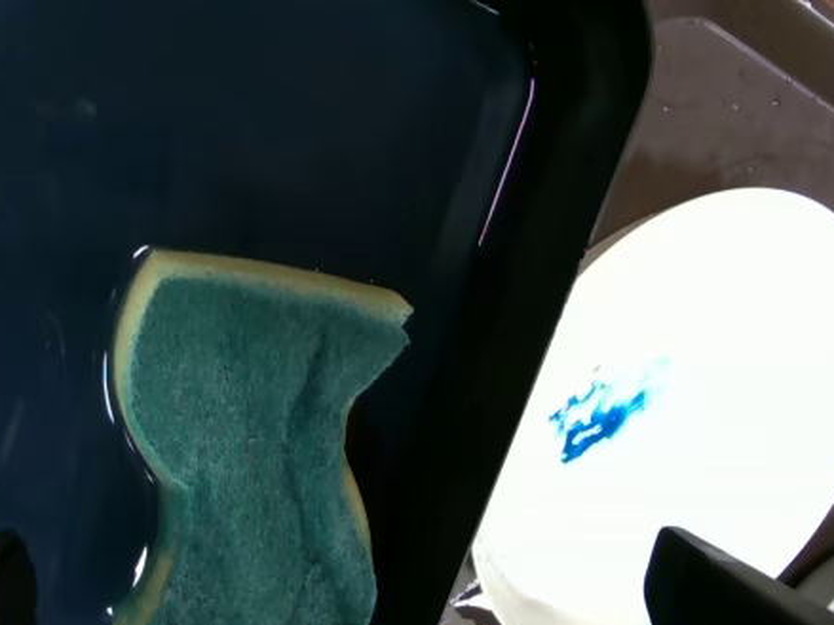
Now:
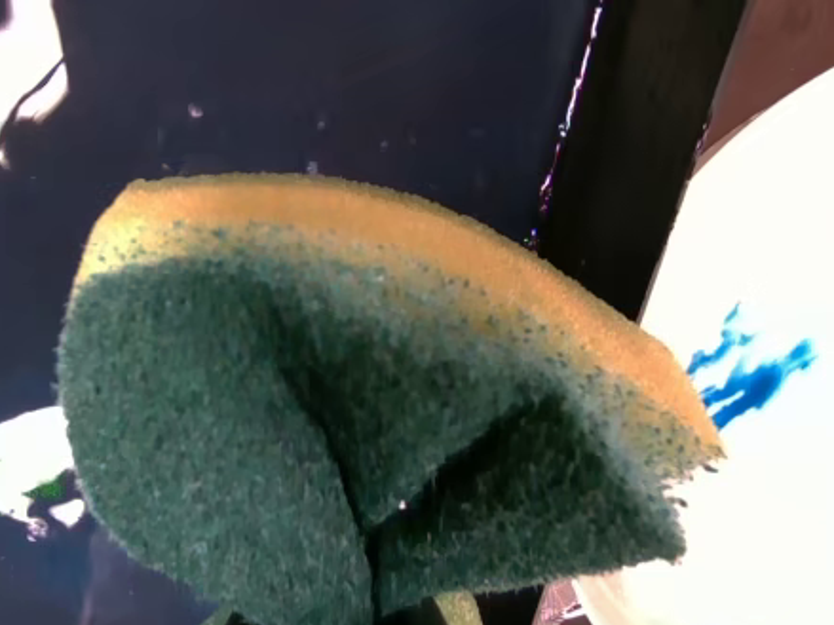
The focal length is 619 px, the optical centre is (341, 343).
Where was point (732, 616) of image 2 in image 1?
[584, 598]
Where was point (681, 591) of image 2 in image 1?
[549, 580]
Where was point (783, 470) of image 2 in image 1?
[625, 485]
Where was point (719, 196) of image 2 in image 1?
[594, 283]
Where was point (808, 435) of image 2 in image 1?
[643, 459]
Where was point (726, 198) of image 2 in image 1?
[598, 284]
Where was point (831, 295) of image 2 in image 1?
[663, 356]
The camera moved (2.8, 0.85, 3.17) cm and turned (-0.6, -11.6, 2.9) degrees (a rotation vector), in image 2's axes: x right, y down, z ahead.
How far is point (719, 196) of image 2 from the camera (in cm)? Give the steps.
Same point in image 1: (594, 283)
Lens distortion: small
Corrected for the turn = (594, 283) rotated by (0.6, 11.6, -2.9) degrees = (752, 252)
Parallax in y = 252 - 196 = 56 px
Pixels from centre = 252 - 343 = -91 px
Depth = (focal length × move down - pixels from centre × move ahead) / parallax = (619 × 0.85 - (-91) × 3.17) / 56 = (526.15 - (-288.47)) / 56 = 814.62 / 56 = 14.5 cm
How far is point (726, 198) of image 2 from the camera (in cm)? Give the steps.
Same point in image 1: (598, 284)
Lens distortion: small
Corrected for the turn = (598, 284) rotated by (0.6, 11.6, -2.9) degrees = (757, 252)
Parallax in y = 252 - 198 = 54 px
Pixels from centre = 252 - 343 = -91 px
Depth = (focal length × move down - pixels from centre × move ahead) / parallax = (619 × 0.85 - (-91) × 3.17) / 54 = (526.15 - (-288.47)) / 54 = 814.62 / 54 = 15.1 cm
